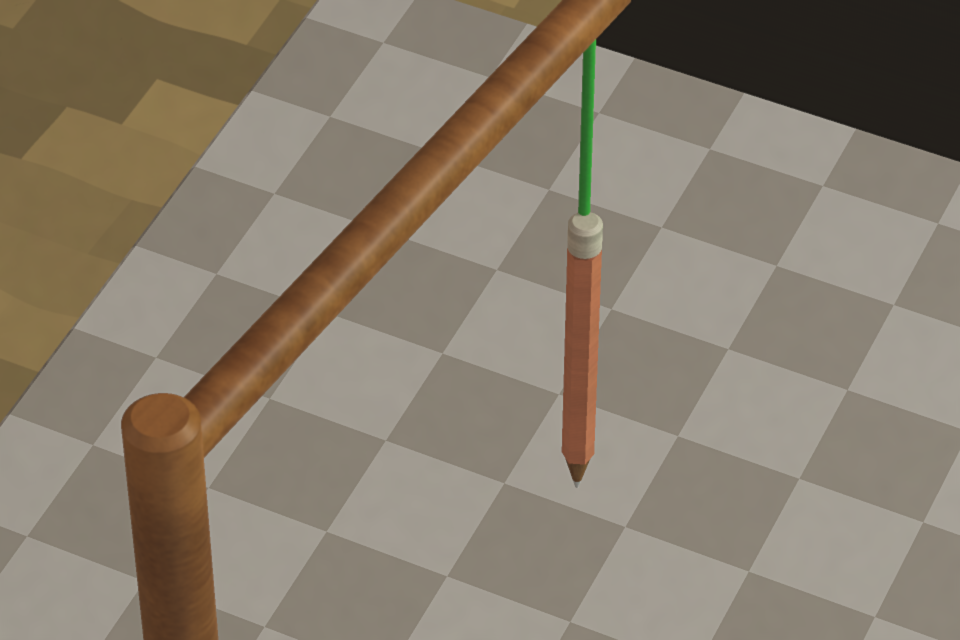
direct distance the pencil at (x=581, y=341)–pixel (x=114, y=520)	0.4 m.
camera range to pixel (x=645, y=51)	1.7 m.
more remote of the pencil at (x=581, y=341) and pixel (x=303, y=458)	Pixel (x=303, y=458).
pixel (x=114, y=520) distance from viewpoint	1.2 m.
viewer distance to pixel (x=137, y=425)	0.7 m.
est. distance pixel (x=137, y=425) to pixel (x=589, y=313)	0.2 m.
